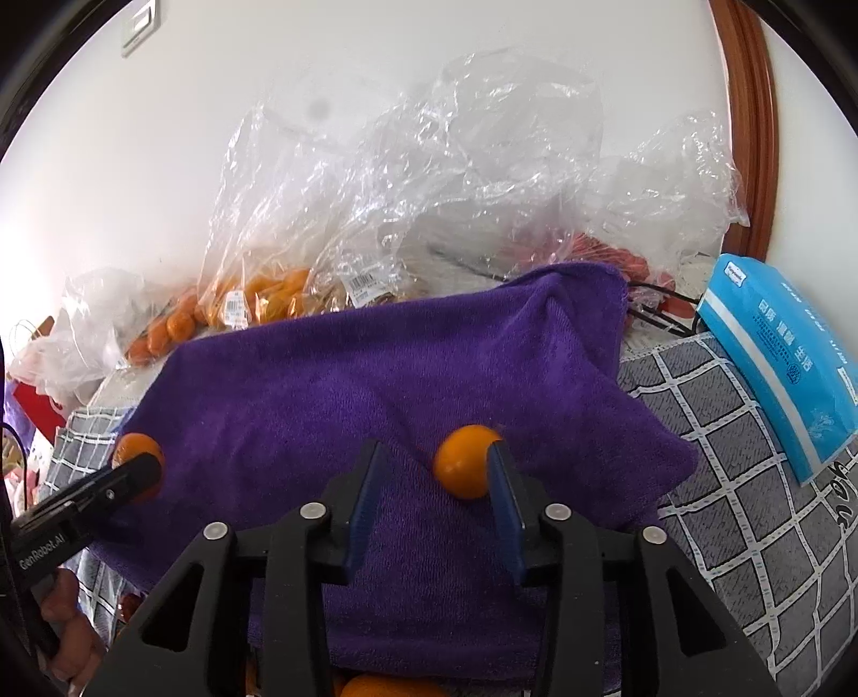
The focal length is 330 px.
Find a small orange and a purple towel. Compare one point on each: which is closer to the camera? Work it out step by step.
Small orange: pixel (460, 470), depth: about 13.2 cm
Purple towel: pixel (254, 417), depth: about 20.7 cm
Depths: 13.2 < 20.7
Closer: small orange
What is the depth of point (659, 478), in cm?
9.7
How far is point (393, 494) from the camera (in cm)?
15.3
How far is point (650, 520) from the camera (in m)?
0.092
